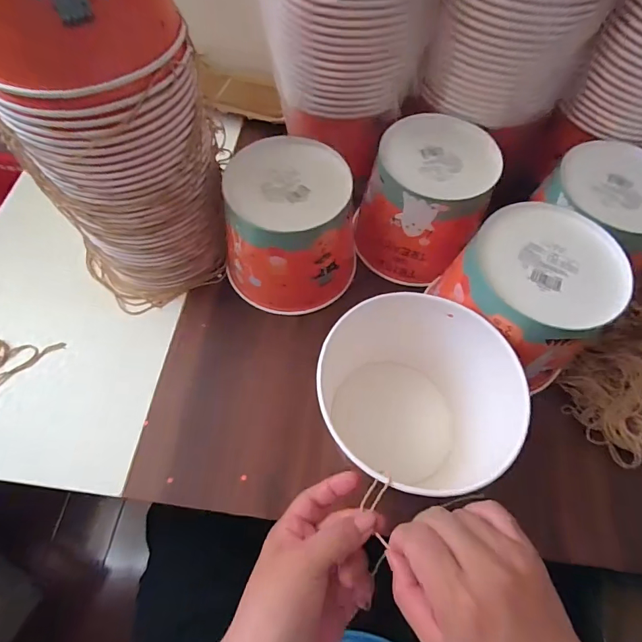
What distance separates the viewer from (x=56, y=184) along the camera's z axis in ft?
1.238

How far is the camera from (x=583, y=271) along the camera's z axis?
1.170 ft

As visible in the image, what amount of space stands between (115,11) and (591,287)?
0.415m

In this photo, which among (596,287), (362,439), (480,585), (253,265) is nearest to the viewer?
(480,585)

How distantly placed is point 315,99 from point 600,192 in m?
0.321

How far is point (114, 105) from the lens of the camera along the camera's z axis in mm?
313

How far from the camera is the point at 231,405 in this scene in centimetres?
45.0

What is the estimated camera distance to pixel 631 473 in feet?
1.412

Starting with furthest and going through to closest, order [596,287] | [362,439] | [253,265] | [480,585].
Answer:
[253,265]
[362,439]
[596,287]
[480,585]

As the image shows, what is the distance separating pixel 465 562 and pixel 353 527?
0.247 feet

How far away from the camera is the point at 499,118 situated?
1.478 feet

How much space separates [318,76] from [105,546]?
3.584 ft

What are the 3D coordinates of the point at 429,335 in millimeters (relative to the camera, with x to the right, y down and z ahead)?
(101, 14, 383)

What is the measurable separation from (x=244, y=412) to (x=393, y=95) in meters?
0.373

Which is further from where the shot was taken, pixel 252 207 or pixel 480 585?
pixel 252 207

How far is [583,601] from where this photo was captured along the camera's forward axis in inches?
19.77

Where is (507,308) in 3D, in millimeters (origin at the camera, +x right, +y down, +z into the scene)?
(154, -10, 340)

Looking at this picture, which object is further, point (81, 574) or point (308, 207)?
point (81, 574)

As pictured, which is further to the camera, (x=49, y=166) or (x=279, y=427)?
(x=279, y=427)

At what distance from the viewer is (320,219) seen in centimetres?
40.8

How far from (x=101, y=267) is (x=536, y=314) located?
0.497 metres

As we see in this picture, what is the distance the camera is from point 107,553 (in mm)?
975

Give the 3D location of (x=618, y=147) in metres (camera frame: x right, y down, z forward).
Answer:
(0.321, -0.186, 0.445)
